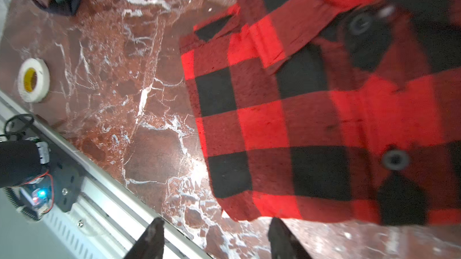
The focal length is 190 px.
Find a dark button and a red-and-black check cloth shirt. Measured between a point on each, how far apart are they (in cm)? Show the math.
Dark button: pixel (396, 159), depth ~ 12.2 cm
Red-and-black check cloth shirt: pixel (340, 75), depth ~ 14.0 cm
Gap in the image plane ~ 5.9 cm
Depth gap = 14.0 - 12.2 = 1.8 cm
Distance = sqrt(gap in the image plane**2 + depth gap**2) = sqrt(5.9**2 + 1.8**2) = 6.2 cm
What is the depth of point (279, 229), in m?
0.082
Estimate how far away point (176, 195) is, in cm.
23.4
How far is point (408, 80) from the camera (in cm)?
12.0
